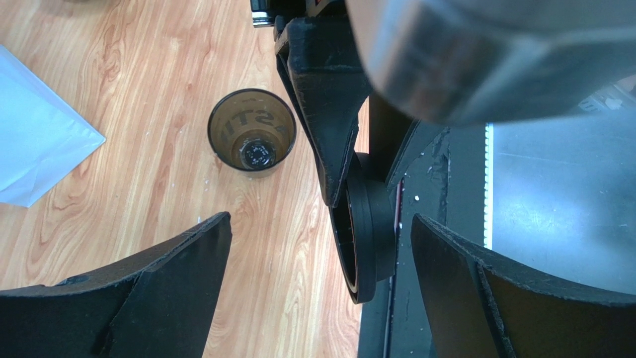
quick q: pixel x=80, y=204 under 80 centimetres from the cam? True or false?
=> true
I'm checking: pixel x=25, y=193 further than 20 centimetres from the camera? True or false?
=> true
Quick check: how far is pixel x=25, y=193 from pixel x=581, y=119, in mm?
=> ~749 millimetres
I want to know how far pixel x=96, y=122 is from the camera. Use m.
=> ~0.398 metres
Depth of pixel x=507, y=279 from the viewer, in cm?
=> ~7.6 centimetres
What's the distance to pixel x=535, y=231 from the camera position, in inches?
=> ~17.5 inches
